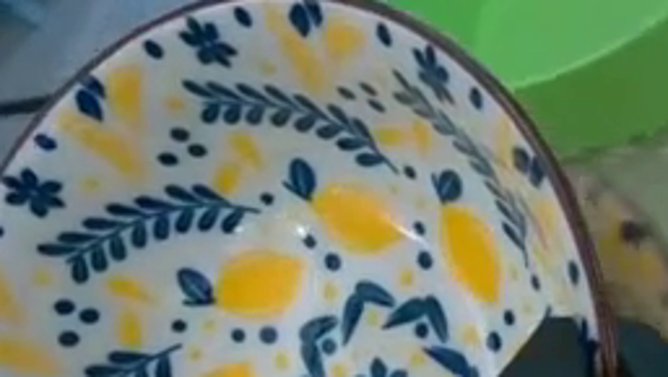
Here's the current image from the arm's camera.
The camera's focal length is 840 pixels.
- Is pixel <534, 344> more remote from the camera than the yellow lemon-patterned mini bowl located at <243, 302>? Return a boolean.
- false
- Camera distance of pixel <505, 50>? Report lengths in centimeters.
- I'd say 24.3 cm.
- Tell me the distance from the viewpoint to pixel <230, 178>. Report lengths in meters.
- I'd say 0.159 m.
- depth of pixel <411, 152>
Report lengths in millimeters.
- It's about 136 mm away.
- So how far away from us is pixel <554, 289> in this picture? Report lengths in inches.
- Its depth is about 4.4 in.
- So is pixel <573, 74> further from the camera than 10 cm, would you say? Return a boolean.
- true
